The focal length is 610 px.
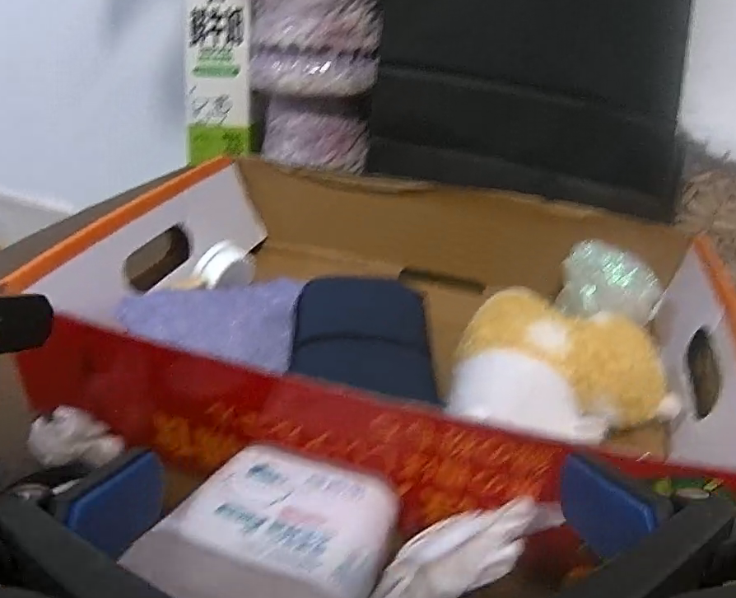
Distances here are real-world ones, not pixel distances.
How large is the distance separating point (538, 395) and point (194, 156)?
51.4 cm

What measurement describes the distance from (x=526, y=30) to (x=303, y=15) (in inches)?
7.57

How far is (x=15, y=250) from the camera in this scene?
44.4 centimetres

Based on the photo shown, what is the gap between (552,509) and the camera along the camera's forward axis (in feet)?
0.625

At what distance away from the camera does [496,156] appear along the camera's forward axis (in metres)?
0.490

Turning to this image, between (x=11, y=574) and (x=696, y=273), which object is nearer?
(x=11, y=574)

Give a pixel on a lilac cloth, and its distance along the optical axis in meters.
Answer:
[214, 320], 0.313 meters

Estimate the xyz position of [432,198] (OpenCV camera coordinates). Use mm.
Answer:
(43, -66, 399)

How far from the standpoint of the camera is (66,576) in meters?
0.062

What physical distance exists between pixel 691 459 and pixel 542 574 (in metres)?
0.090

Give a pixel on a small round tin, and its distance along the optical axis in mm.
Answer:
(222, 262), 352 mm

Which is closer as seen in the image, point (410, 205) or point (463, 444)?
point (463, 444)

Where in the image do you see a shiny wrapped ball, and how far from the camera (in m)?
(609, 274), 0.325 m

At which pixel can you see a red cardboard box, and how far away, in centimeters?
(362, 422), 19.9 centimeters

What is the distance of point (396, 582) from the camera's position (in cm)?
16.5

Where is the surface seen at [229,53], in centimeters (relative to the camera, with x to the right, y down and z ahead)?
(-14.0, -24.8, 57.5)

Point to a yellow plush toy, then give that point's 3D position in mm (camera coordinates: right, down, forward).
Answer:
(568, 365), at (86, 28, 252)

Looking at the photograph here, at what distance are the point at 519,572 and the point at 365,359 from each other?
0.381 feet

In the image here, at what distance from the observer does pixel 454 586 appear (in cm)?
16.4

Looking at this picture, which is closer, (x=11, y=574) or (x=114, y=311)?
(x=11, y=574)

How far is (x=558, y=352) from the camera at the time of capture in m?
0.254

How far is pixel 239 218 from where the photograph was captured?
42.6 centimetres

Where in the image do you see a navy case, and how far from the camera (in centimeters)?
[362, 332], 29.6 centimeters
